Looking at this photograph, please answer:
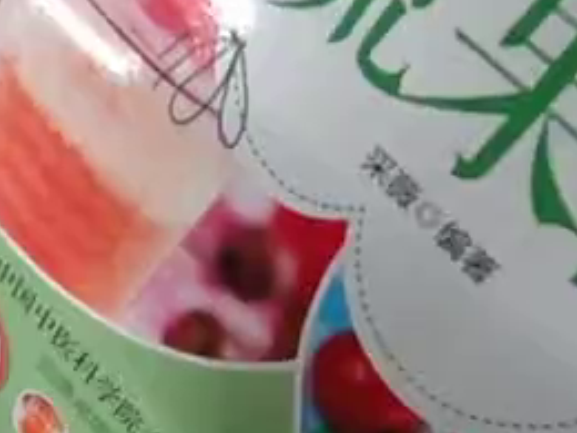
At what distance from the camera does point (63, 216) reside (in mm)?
161

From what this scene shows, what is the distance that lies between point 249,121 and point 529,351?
0.054 m

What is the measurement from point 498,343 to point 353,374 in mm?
24

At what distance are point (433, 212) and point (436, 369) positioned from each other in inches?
0.90

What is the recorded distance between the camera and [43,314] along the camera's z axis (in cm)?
16.9

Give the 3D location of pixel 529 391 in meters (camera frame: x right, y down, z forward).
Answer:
(0.033, 0.024, 0.117)

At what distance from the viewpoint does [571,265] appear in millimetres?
112

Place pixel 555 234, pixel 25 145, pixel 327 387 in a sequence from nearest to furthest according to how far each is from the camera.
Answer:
1. pixel 555 234
2. pixel 327 387
3. pixel 25 145

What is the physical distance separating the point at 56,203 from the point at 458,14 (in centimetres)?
8.4

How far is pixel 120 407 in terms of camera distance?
0.161m

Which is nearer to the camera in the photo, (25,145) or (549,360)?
(549,360)

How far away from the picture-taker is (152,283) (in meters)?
0.151

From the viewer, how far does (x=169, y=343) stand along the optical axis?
0.151 meters

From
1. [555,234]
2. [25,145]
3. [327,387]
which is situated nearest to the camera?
[555,234]

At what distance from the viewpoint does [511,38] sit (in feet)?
0.372

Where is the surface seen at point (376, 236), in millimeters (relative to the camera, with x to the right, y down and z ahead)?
(13, 3, 126)

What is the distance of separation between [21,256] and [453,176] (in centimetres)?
9.2

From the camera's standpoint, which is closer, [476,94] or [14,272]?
[476,94]

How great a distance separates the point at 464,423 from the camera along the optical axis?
0.402ft

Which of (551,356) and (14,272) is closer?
(551,356)

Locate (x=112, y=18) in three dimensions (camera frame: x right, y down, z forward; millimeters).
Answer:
(-30, -34, 148)

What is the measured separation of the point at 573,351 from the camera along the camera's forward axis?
0.372ft

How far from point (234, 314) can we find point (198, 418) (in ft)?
0.073
